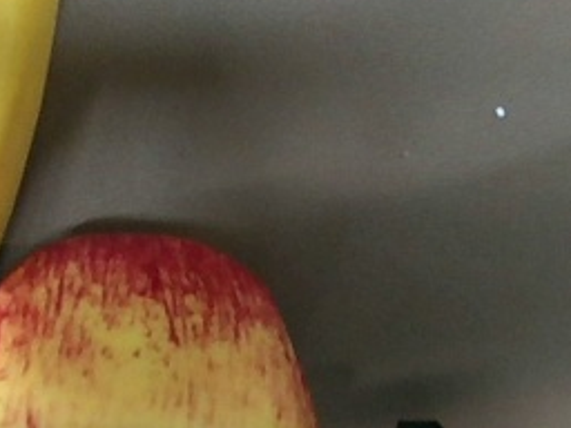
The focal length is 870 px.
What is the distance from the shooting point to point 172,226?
6.69 inches

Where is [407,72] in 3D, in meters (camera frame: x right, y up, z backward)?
(0.023, 0.027, -0.167)

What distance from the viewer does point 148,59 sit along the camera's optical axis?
0.520ft

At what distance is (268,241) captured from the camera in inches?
6.84

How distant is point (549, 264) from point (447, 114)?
3.9 cm

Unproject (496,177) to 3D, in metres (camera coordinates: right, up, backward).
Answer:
(0.041, 0.008, -0.177)

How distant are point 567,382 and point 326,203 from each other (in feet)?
0.22

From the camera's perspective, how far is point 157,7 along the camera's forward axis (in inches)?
6.13

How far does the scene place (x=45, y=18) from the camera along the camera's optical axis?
0.455 ft

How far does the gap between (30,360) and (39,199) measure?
1.99 inches

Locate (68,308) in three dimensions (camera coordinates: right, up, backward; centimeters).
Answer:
(-3.3, -1.4, -12.9)

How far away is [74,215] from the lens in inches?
6.54

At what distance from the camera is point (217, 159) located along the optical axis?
0.17 meters

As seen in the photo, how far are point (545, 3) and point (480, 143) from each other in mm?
29

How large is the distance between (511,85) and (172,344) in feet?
0.29

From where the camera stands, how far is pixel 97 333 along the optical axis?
124 millimetres

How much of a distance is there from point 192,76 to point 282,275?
0.145 ft

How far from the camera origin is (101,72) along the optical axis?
158 mm
